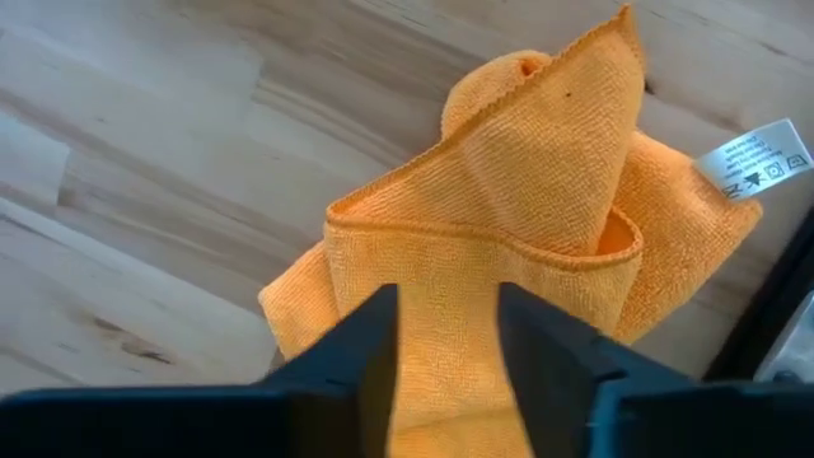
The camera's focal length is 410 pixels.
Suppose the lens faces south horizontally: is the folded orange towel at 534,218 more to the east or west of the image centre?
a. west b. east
a
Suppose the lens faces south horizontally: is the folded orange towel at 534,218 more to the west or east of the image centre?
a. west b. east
a
